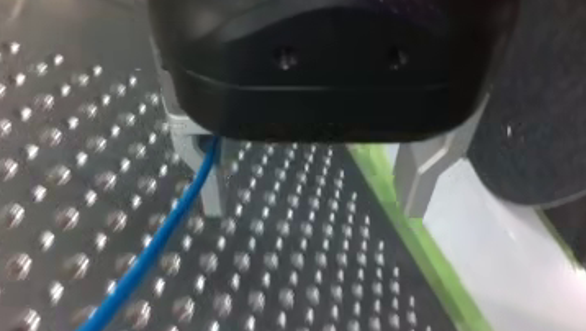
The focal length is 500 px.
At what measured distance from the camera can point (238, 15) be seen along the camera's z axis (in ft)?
0.241

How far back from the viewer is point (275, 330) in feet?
0.731

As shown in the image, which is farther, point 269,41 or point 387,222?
point 387,222

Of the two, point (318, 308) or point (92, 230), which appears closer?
point (92, 230)

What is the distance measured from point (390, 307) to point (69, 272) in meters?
0.191

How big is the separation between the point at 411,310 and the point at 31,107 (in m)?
0.239

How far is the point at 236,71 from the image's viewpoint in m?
0.080

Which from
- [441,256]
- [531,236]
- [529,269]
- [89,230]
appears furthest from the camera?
[531,236]

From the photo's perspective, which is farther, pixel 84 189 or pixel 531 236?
pixel 531 236

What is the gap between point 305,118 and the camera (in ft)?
0.291

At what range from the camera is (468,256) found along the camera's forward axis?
0.447m

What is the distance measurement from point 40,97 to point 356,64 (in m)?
0.182

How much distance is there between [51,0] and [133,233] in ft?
0.478

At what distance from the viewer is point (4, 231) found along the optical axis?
0.166 meters

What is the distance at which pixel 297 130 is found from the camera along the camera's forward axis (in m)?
0.092

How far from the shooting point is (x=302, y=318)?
9.41 inches

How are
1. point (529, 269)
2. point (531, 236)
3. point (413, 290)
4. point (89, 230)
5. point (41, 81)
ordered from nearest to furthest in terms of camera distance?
1. point (89, 230)
2. point (41, 81)
3. point (413, 290)
4. point (529, 269)
5. point (531, 236)

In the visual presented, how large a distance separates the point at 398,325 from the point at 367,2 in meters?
0.253

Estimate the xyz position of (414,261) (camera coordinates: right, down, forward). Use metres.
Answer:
(0.087, 0.069, 0.357)

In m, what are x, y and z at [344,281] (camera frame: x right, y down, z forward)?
(0.029, 0.066, 0.282)

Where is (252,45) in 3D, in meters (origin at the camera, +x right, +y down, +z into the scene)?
(-0.006, -0.018, 0.076)

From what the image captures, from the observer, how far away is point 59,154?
7.98 inches

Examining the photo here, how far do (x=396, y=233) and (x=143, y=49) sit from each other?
215 millimetres
